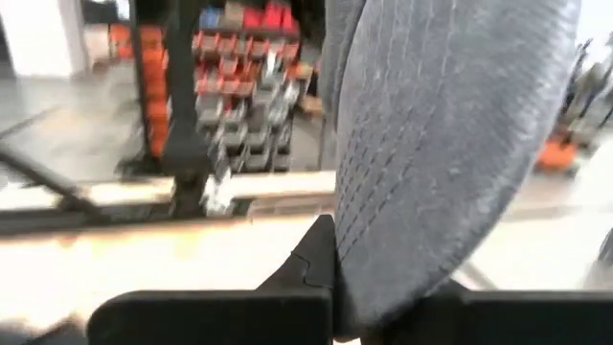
Between the point at (258, 89) and the point at (355, 194), the one that lies farther from the camera is the point at (258, 89).
Between the point at (569, 160) and the point at (199, 262), the one that lies farther from the camera is the point at (569, 160).
Between the point at (270, 139) and the point at (427, 64), the one that lies farther from the camera is the point at (270, 139).
The point at (569, 160) and the point at (199, 262) sit about four hundred thirty-four centimetres from each other.
